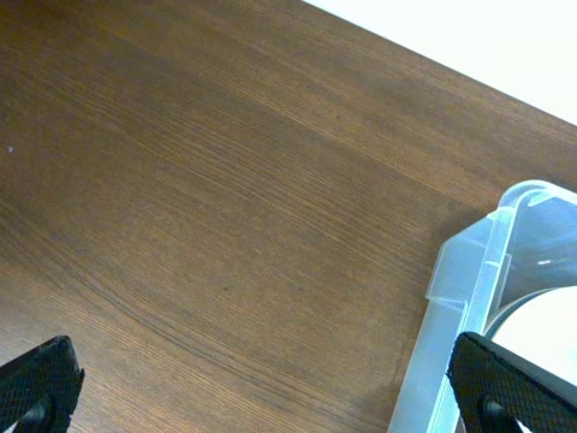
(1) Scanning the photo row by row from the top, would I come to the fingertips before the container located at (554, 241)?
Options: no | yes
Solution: no
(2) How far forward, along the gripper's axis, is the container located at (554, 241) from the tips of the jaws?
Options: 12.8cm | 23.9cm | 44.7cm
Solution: 23.9cm
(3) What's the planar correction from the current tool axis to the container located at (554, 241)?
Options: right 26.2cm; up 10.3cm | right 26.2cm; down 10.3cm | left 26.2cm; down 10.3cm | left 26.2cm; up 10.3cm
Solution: right 26.2cm; down 10.3cm
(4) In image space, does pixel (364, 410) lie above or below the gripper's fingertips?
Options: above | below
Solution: below
